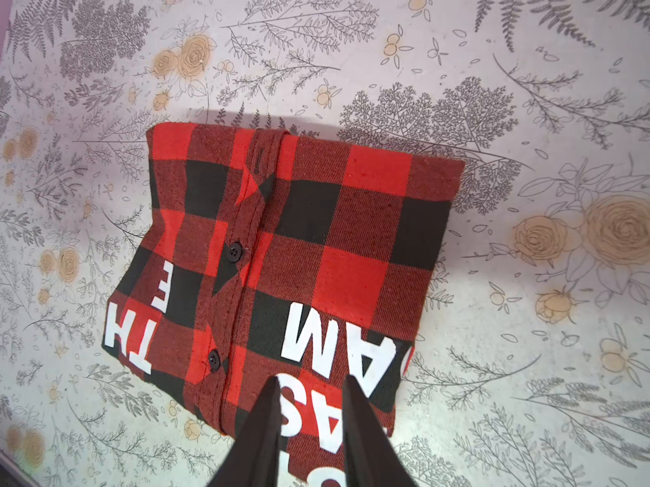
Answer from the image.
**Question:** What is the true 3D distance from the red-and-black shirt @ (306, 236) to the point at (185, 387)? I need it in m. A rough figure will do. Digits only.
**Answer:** 0.14

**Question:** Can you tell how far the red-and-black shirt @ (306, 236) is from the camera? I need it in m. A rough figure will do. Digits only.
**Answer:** 0.18

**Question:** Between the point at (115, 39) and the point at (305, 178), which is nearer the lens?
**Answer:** point at (305, 178)

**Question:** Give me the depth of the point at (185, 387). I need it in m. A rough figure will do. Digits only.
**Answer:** 0.20

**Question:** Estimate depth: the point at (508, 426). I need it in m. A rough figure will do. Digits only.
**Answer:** 0.18

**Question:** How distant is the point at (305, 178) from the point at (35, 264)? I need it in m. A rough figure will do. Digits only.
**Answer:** 0.38

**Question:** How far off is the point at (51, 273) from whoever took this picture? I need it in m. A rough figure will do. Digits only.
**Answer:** 0.32

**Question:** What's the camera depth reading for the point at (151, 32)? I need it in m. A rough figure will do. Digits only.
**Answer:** 0.29

